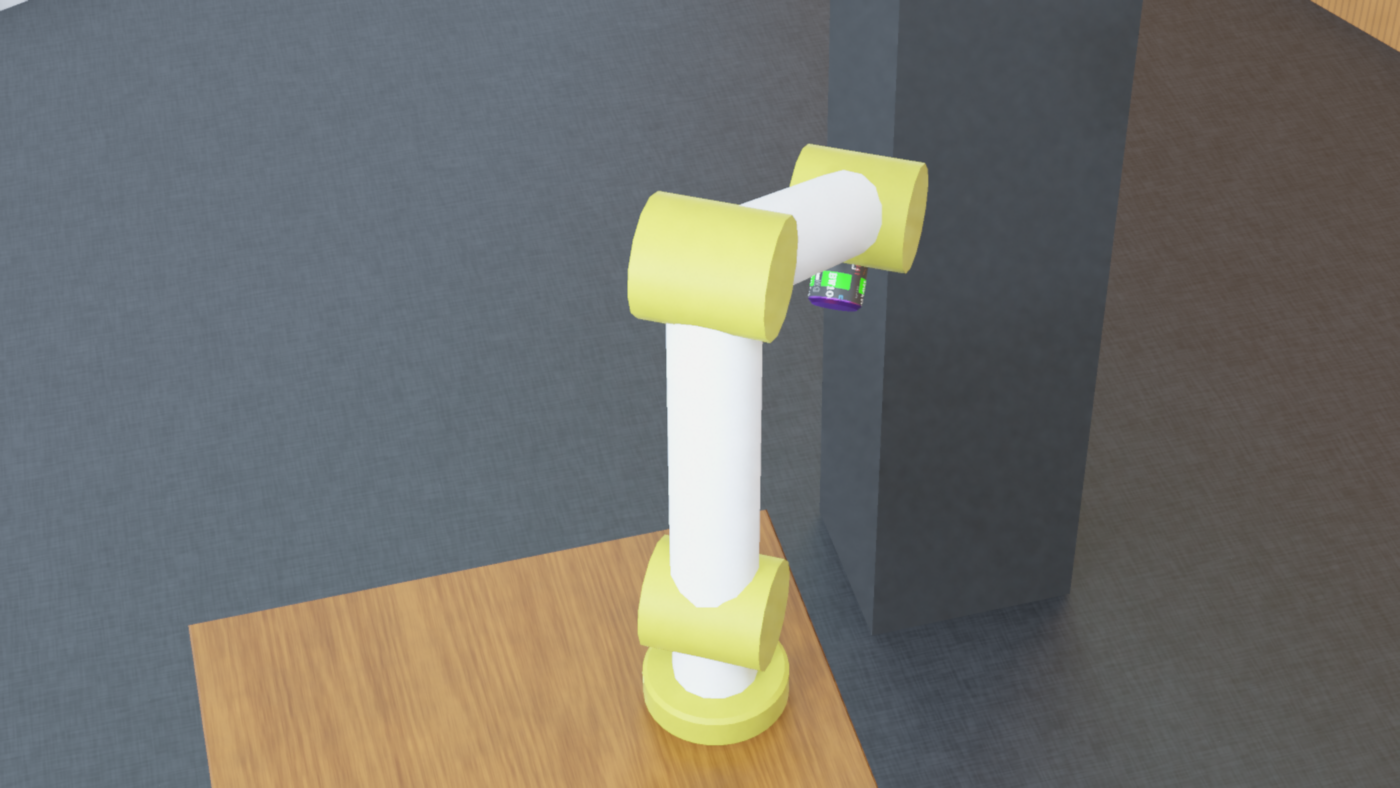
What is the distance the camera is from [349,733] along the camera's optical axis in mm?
2158

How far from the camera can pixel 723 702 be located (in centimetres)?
213.1

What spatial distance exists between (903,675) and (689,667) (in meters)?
1.346

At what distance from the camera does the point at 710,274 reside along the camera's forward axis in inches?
71.89

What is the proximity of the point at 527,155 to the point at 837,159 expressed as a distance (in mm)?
2229

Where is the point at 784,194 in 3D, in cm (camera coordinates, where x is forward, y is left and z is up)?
(200.1, -7.0, 16.4)

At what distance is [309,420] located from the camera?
12.583ft

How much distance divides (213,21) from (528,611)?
2.694 metres

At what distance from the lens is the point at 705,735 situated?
2.128m

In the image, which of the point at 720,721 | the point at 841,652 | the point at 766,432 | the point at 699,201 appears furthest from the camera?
the point at 766,432

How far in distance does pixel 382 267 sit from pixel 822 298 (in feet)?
6.155

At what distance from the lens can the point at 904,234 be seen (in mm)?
2134

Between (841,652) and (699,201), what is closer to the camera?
(699,201)

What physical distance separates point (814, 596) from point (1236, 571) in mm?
620

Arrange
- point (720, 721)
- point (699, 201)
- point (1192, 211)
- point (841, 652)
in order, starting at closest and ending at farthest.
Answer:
point (699, 201)
point (720, 721)
point (841, 652)
point (1192, 211)

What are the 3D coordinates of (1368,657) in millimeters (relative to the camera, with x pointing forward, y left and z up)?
(3431, -944, -372)

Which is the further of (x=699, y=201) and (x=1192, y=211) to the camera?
(x=1192, y=211)

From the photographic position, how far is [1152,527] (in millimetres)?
3627

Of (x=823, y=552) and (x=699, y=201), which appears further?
(x=823, y=552)

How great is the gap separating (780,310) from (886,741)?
156.3 centimetres

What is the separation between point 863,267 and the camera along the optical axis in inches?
93.24

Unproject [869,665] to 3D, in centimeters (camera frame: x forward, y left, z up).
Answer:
(343.7, -24.0, -38.4)

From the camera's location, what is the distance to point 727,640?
2.061 metres
